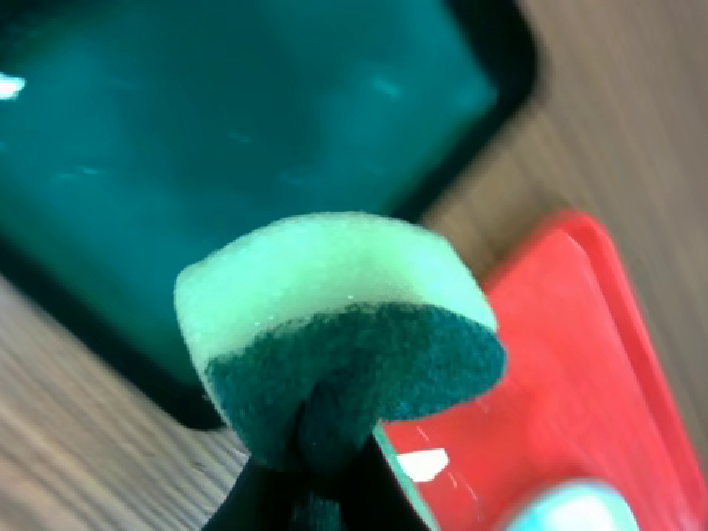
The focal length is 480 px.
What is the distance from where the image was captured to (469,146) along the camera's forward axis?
0.995 ft

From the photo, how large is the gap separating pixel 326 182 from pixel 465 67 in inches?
4.46

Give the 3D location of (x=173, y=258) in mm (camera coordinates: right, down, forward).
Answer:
(-88, -3, 227)

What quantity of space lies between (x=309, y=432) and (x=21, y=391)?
0.20 meters

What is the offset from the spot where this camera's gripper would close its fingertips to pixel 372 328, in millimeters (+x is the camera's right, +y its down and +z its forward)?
(10, -25, -25)

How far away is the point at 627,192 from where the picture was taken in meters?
0.38

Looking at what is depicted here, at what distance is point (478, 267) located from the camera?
0.32 metres

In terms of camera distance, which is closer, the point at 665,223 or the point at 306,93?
the point at 306,93

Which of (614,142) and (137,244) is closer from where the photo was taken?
(137,244)

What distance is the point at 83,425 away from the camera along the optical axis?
8.64 inches

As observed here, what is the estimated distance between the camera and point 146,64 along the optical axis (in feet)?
0.69

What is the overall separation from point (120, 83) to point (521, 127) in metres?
0.24

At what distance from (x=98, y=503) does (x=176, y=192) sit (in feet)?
0.52

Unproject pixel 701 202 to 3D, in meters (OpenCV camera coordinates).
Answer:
(0.300, -0.054, 0.432)

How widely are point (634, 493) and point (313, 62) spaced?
0.46 m

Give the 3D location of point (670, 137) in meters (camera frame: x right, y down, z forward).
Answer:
(0.253, -0.102, 0.399)

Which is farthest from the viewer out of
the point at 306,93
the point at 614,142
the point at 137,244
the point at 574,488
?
the point at 574,488

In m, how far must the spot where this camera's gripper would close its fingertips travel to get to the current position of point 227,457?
0.19

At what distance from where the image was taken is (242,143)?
0.23m

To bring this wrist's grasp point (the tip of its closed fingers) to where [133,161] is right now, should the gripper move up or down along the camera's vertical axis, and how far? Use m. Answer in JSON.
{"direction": "up", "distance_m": 0.082}

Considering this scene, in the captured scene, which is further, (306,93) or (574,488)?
(574,488)

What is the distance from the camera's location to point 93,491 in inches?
8.89

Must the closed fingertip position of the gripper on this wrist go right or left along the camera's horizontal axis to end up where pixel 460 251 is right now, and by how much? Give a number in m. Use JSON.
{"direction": "right", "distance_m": 0.076}

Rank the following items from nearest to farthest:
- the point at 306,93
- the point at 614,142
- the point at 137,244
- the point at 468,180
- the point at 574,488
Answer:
1. the point at 137,244
2. the point at 306,93
3. the point at 468,180
4. the point at 614,142
5. the point at 574,488

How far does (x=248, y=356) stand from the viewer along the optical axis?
0.07 metres

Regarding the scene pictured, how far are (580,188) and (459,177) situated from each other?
112 millimetres

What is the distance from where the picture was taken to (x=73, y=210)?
20.4 centimetres
